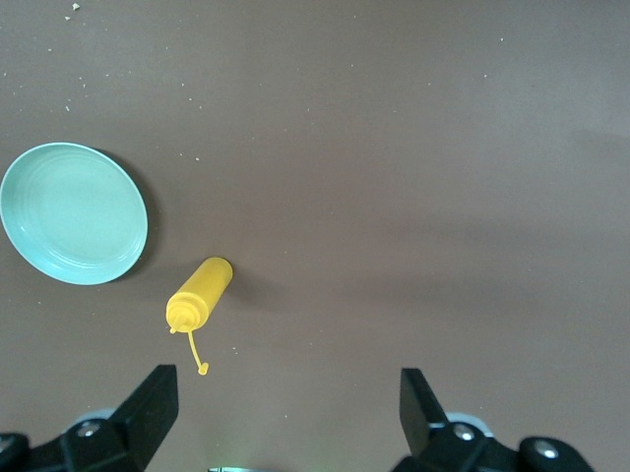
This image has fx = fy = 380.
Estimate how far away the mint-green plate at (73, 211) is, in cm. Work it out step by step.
Real size ≈ 20.0 cm
Edges: (17, 158), (129, 269)
Size in the image = √((129 - 17)² + (269 - 158)²) = 158 px
Depth = focal length × real size / size in the image = 380 × 20.0 / 158 = 48.1 cm
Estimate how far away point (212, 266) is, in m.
0.515
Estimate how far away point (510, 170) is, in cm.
52.2
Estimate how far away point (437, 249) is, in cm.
55.2
